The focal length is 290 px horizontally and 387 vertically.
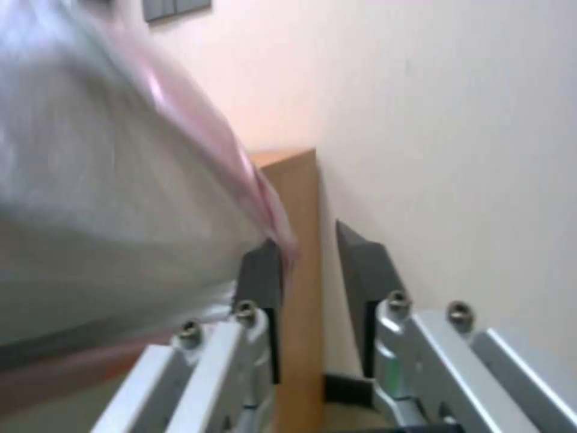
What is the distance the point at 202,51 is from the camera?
25.12 inches

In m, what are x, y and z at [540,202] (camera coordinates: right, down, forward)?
(0.438, -0.017, 0.506)

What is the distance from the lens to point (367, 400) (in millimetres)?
653

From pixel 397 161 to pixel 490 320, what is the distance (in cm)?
29.5

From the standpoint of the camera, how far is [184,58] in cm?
65.3

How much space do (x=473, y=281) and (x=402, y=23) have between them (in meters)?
0.387

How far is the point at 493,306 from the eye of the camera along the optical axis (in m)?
0.556

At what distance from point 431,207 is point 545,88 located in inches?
8.82

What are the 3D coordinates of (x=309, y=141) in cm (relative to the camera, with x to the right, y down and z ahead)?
(4.1, -11.6, 60.3)

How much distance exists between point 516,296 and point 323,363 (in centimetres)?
39.7

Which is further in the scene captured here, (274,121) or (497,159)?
(274,121)

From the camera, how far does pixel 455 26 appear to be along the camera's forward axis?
19.64 inches

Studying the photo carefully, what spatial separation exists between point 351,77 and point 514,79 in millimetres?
271

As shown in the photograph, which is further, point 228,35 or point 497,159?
point 228,35

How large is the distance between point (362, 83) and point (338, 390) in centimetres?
51.1

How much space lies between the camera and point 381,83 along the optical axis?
547mm

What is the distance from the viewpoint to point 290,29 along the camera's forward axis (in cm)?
57.9

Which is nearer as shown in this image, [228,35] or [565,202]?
[565,202]

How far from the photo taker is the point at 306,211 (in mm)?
522

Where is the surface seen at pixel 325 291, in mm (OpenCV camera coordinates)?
(80, 126, 652)

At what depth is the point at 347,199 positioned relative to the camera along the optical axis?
1.974 ft
